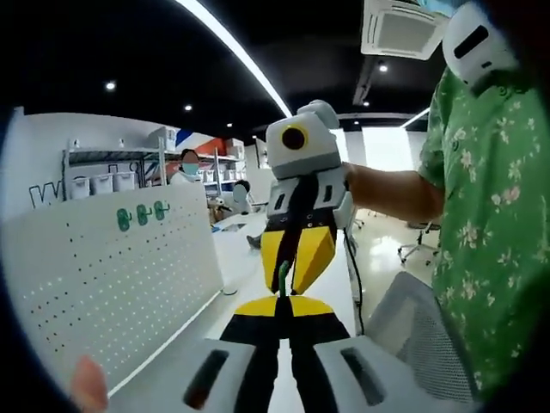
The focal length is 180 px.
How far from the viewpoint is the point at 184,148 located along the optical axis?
11.016ft

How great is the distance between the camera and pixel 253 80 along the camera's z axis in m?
2.604

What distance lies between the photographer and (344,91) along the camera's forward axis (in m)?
3.259

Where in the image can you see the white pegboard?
[112, 284]

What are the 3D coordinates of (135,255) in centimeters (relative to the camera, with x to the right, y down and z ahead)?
(-29.7, 9.3, 27.8)

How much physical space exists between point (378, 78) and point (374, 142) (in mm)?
2630

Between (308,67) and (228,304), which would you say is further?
(308,67)

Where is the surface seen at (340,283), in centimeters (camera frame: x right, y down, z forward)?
(20.0, 23.9, 54.0)

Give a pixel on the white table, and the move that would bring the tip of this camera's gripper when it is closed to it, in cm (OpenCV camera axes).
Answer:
(236, 258), offset (-20.8, 18.3, 72.6)

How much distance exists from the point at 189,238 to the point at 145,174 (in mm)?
2842

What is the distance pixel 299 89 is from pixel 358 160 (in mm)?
3079

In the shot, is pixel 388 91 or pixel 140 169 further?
pixel 388 91

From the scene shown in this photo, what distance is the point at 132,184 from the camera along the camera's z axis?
5.550ft

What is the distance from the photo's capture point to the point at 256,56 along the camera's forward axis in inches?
77.30

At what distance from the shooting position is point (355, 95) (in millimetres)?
3352

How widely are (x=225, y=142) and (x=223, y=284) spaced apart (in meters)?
5.066

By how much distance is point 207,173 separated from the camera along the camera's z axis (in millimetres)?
3364

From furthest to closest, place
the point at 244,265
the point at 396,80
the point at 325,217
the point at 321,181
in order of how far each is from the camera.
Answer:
the point at 396,80 → the point at 244,265 → the point at 321,181 → the point at 325,217

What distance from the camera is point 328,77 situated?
8.806 feet
